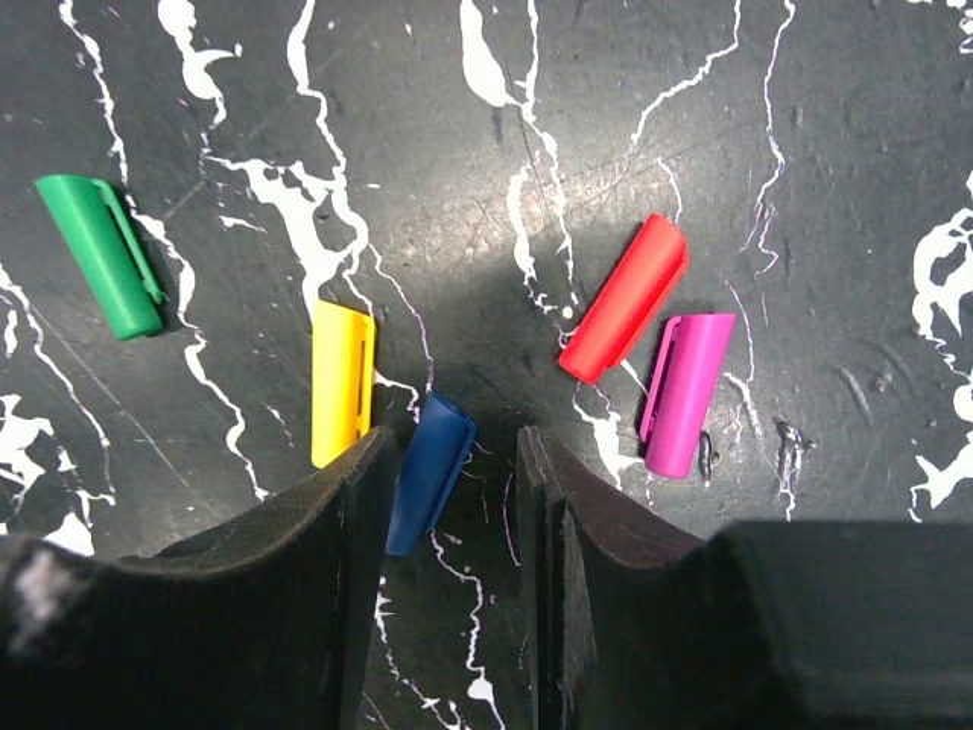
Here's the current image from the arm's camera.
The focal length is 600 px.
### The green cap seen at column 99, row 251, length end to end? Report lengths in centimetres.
4.2 cm

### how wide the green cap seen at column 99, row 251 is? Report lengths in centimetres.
1.5 cm

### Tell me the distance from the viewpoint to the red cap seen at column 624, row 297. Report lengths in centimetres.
14.0 cm

